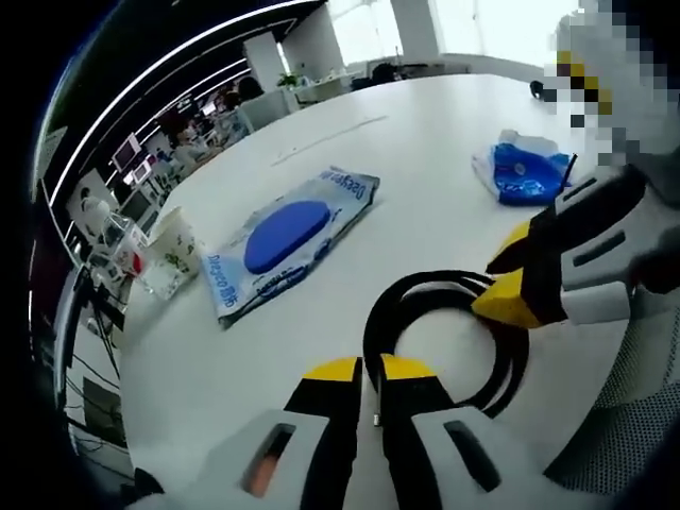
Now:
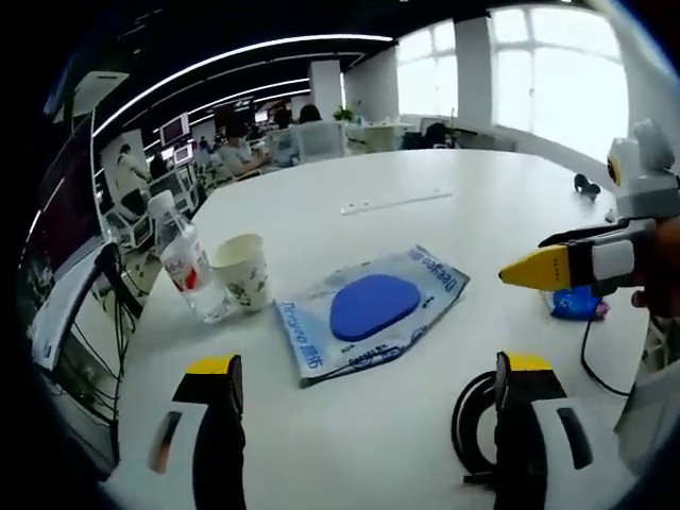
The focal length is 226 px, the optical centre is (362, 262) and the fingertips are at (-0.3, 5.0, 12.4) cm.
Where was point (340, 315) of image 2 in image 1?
[252, 251]
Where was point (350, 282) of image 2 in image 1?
[264, 219]
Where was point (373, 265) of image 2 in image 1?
[286, 197]
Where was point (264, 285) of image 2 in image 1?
[193, 247]
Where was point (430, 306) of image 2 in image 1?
[338, 218]
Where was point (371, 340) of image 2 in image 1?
[280, 266]
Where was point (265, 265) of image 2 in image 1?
[188, 227]
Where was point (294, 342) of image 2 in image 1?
[214, 288]
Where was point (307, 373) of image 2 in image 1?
[223, 312]
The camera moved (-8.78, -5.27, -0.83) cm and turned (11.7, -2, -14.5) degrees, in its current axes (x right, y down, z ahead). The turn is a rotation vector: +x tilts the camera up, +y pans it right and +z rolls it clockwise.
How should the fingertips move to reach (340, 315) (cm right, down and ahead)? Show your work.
Match in image 1: (252, 251)
Lens distortion: too large to triangulate
Depth ≈ 24.2 cm
Right of the camera = (x - centre x) * depth / focal length = (340 - 362) * 24.2 / 226 = -2.4 cm
Down from the camera = (y - centre y) * depth / focal length = (315 - 262) * 24.2 / 226 = 5.7 cm
Offset = (right, down, depth) - fingertips = (-2.4, 5.7, 24.2) - (-0.3, 5.0, 12.4) = (-2.1, 0.7, 11.8) cm
Between the fingers? no
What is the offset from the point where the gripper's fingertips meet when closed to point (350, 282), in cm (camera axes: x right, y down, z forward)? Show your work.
Match in image 1: (264, 219)
Lens distortion: too large to triangulate
Depth ≈ 28.2 cm
Right of the camera = (x - centre x) * depth / focal length = (350 - 362) * 28.2 / 226 = -1.5 cm
Down from the camera = (y - centre y) * depth / focal length = (282 - 262) * 28.2 / 226 = 2.5 cm
Offset = (right, down, depth) - fingertips = (-1.5, 2.5, 28.2) - (-0.3, 5.0, 12.4) = (-1.2, -2.5, 15.8) cm
Between the fingers? no
